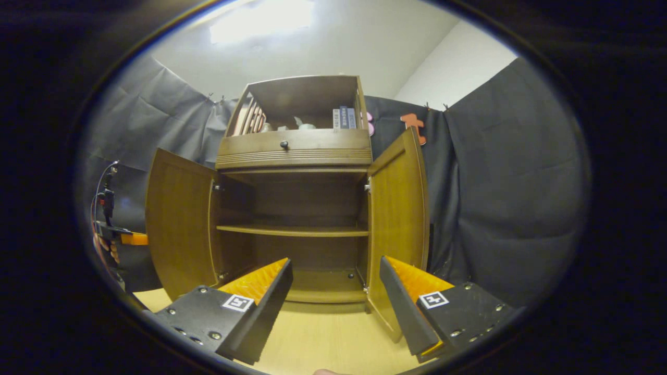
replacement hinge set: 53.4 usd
How far off is the spot at pixel (311, 170) from whoever took this picture? No need to be exact.
~51 cm
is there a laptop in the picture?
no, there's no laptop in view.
Tell me the distance from the camera to the spot at pixel (445, 117). No need to be exact.
~107 cm
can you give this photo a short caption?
gripper facing a small wooden cabinet
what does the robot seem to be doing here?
opening or closing cabinet doors
distance the spot at pixel (251, 198) and the wooden shoe cabinet near (294, 151)
No need to be exact.
~41 cm
Can you tell how much farther the camera is from the spot at pixel (372, 133) than from the wooden shoe cabinet near (294, 151)? No need to be exact.
~52 cm
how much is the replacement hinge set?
53.4 usd
